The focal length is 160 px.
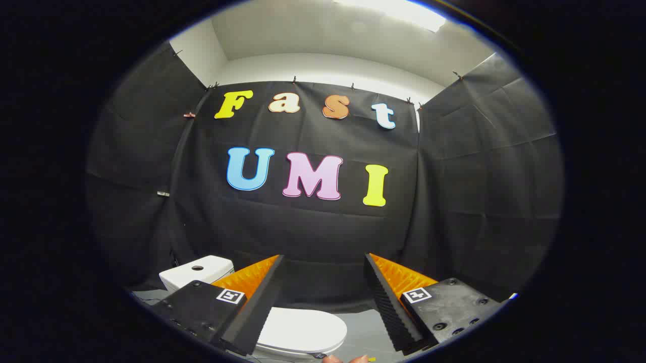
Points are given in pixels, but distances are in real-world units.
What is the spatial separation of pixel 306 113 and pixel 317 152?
368 millimetres

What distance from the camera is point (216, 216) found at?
894 mm

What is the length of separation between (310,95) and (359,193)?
0.95 m

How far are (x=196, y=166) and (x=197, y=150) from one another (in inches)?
5.91

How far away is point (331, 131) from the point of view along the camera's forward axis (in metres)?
1.08

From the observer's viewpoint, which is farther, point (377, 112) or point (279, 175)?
point (377, 112)

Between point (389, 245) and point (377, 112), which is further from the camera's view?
point (377, 112)

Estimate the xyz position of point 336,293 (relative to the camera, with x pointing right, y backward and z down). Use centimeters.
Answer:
(6.4, -92.4, 92.5)

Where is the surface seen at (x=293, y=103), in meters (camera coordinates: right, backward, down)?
(-0.261, -1.080, -0.705)

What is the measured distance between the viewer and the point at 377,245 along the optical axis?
1.00 metres

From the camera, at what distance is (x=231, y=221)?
907 mm

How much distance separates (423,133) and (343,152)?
74.3 centimetres

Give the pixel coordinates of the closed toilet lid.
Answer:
(302,328)

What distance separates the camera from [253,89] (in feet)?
3.46

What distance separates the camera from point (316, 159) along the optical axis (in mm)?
1040

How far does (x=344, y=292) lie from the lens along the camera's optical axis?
93.2cm

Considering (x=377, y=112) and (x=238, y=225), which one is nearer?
(x=238, y=225)

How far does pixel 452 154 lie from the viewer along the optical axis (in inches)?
32.62
